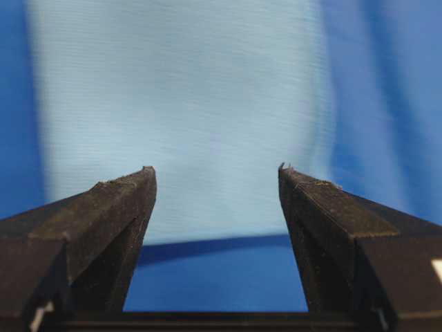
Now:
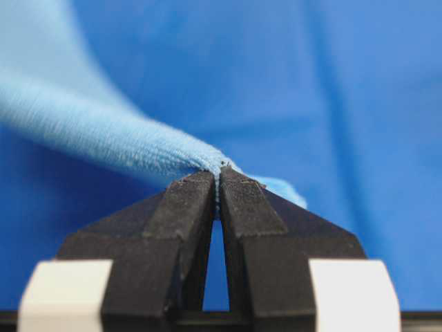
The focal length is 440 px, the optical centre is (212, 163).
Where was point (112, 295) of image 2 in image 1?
on the gripper
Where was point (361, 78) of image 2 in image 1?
out of view
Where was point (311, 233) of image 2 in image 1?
on the gripper
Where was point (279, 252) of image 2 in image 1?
on the gripper
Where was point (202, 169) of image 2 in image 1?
moved
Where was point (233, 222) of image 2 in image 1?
on the gripper
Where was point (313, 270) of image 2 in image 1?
on the gripper
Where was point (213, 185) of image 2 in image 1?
on the gripper
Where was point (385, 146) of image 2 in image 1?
out of view
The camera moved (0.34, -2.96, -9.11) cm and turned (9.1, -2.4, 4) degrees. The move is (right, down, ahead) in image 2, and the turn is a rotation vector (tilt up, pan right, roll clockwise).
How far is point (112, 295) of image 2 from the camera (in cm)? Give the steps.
Match in image 1: it moves with the camera, so can't triangulate
Depth by eye ≈ 7.4 cm
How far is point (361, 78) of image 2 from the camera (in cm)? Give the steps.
Match in image 1: out of view, so can't triangulate
Depth by eye ≈ 32.1 cm
